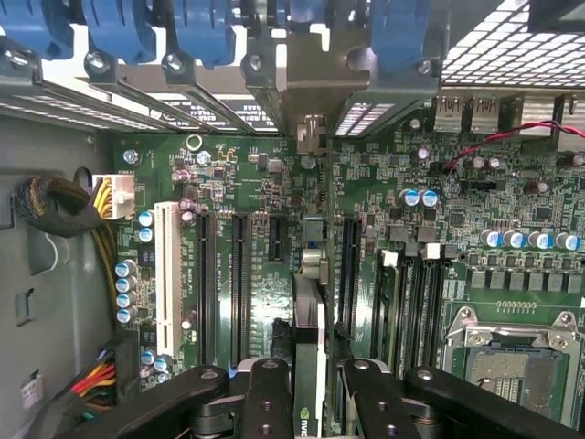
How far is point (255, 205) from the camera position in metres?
0.20

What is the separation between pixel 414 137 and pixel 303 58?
122 mm

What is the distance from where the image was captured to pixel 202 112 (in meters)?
0.14

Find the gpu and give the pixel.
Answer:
[310,303]

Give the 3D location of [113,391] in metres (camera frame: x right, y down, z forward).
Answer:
(-0.098, 0.092, 0.195)

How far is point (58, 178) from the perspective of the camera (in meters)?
0.16

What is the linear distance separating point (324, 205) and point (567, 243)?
0.431 ft

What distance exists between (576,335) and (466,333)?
0.06 metres

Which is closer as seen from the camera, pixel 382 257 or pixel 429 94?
pixel 429 94

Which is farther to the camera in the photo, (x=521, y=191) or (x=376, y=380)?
(x=521, y=191)

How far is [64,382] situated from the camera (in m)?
0.18

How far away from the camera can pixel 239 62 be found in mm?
88

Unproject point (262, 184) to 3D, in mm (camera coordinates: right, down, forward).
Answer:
(-16, -22, 201)

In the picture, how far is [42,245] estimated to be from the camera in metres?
0.16

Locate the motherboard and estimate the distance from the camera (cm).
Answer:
(512, 183), 19.4 cm

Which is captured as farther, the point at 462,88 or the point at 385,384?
the point at 462,88

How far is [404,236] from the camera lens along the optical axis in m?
0.20

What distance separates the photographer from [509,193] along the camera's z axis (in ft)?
0.64

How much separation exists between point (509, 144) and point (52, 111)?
21.3cm
